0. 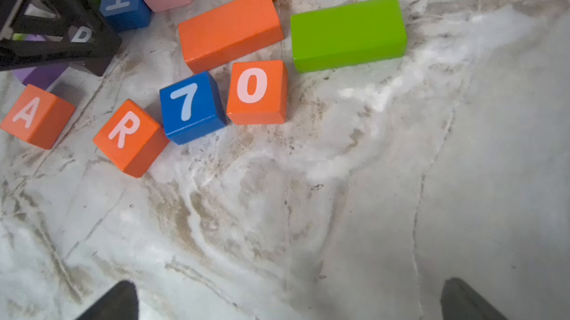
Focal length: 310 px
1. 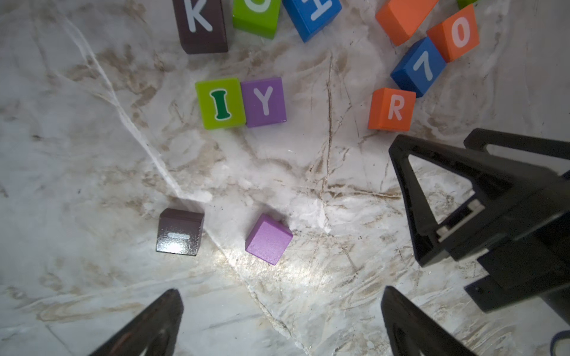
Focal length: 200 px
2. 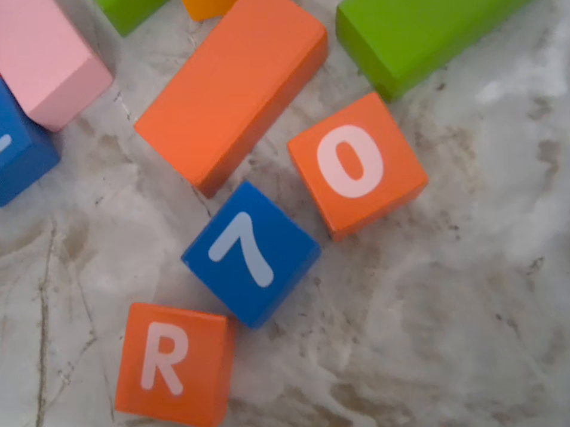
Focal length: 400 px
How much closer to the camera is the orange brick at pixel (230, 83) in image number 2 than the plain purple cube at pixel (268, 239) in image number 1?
4.4 centimeters
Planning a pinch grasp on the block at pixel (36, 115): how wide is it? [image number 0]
roughly 3.2 centimeters
